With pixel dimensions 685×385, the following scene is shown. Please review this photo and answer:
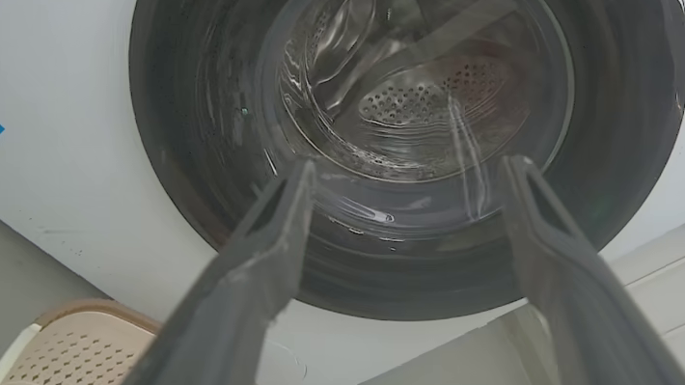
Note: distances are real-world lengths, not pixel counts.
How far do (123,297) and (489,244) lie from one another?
458 mm

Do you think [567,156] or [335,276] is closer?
[567,156]

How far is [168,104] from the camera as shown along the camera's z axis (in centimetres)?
45.2

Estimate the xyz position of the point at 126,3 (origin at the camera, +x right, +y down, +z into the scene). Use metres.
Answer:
(-0.188, -0.166, 0.433)

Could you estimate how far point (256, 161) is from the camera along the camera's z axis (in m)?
0.503

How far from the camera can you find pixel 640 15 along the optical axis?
0.347m

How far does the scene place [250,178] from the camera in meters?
0.505

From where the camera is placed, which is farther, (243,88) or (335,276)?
(335,276)

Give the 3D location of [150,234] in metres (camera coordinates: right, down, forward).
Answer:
(-0.215, 0.047, 0.588)

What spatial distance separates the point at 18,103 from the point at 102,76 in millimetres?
99

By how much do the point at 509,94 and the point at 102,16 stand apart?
391 mm

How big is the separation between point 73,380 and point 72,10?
0.389 metres

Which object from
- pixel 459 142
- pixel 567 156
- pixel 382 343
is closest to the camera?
pixel 567 156

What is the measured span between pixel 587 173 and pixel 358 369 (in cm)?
42.6

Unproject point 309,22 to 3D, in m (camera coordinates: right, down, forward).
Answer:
(-0.033, -0.169, 0.473)

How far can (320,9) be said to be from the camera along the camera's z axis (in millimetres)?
458

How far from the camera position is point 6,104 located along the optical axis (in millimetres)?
511

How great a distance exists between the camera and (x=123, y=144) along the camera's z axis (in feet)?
1.705

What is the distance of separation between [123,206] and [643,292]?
1.824 metres

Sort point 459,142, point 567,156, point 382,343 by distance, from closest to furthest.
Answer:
point 567,156 → point 459,142 → point 382,343

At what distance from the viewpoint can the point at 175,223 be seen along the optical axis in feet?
1.877

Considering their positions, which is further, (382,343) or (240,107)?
(382,343)

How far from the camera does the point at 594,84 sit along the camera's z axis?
402 mm
